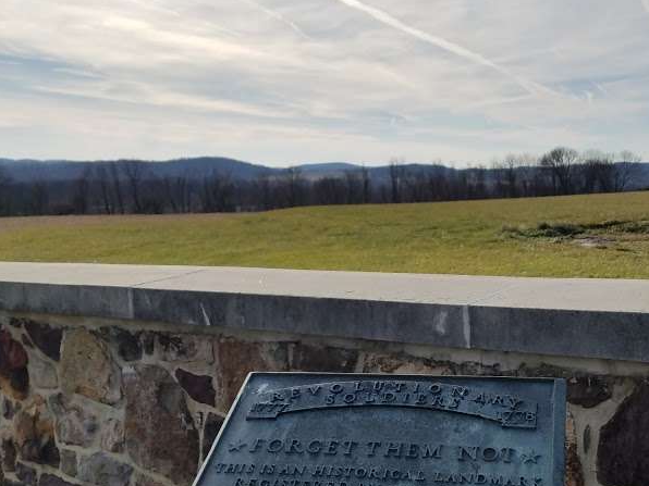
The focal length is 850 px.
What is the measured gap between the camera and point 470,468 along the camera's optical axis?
2422 millimetres

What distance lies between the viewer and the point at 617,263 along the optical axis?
8590 mm

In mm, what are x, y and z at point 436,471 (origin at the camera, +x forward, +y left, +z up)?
(2440, -325, -667)

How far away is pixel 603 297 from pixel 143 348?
2.24 m

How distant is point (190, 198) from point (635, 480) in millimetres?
26619

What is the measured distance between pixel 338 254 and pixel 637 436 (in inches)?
352

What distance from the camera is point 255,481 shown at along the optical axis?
2.57 metres

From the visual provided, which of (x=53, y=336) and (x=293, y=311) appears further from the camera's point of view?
(x=53, y=336)

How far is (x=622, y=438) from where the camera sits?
9.34 feet

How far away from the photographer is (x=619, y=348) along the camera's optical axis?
109 inches

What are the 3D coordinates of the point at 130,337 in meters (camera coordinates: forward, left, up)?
(4.28, 0.94, -0.47)

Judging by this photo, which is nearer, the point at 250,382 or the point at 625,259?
the point at 250,382

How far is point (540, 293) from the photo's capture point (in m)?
3.36

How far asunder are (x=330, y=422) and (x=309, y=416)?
78 mm

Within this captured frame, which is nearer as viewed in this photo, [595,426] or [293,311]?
[595,426]

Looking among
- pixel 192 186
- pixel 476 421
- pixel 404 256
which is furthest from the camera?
pixel 192 186

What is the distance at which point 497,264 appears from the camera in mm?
9192

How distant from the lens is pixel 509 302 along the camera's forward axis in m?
3.10

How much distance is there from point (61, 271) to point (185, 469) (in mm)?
1787

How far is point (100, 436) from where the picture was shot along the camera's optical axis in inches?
175

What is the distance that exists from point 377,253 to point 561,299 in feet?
27.1

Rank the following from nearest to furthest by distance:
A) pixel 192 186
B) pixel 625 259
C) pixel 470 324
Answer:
pixel 470 324 < pixel 625 259 < pixel 192 186

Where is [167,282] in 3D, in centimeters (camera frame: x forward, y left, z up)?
(430, 77, -20)
